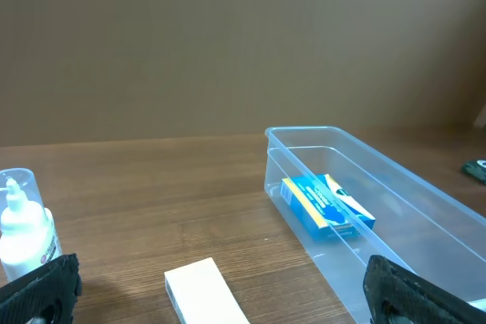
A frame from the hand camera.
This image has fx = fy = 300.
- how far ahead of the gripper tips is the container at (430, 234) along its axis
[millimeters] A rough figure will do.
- Approx. 187 millimetres
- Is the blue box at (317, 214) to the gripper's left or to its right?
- Right
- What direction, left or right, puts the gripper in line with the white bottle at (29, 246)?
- Left
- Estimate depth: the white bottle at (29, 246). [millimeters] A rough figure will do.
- Approx. 208 millimetres
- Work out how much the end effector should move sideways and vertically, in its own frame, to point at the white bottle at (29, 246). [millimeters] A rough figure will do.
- 138 millimetres to the left; 72 millimetres down
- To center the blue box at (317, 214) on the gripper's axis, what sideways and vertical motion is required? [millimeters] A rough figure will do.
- 106 millimetres to the right; 125 millimetres down
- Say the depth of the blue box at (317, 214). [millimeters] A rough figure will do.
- Approx. 335 millimetres
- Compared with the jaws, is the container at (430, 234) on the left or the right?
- Right
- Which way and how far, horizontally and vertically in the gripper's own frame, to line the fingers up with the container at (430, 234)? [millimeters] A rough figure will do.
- 229 millimetres to the right; 139 millimetres down
